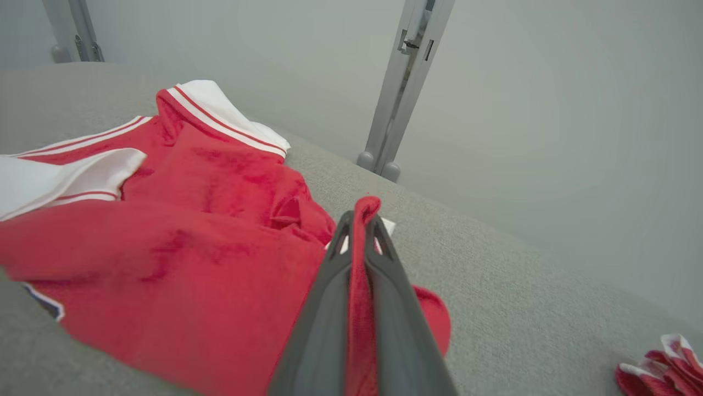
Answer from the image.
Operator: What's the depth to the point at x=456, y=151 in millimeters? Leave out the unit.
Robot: 568
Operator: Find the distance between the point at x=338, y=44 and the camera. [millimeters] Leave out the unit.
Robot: 551
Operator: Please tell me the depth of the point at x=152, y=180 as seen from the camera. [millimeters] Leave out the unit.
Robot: 203
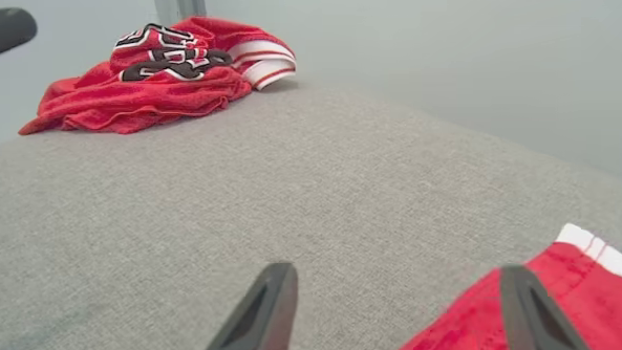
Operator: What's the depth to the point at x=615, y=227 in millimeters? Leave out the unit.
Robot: 296
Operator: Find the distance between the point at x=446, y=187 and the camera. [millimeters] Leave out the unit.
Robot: 348
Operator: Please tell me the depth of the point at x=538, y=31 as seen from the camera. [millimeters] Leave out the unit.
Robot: 644
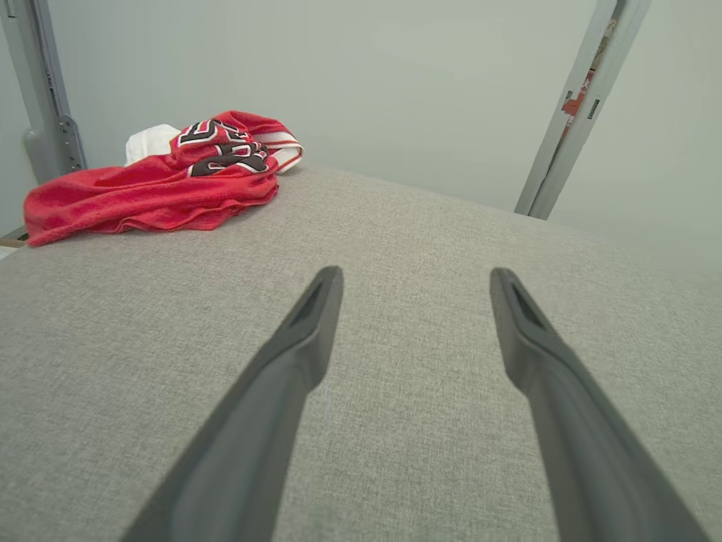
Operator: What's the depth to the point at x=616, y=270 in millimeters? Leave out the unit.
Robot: 356
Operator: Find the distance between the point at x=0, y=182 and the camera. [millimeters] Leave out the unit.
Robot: 683
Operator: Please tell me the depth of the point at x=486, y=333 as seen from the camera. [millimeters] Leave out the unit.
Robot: 258
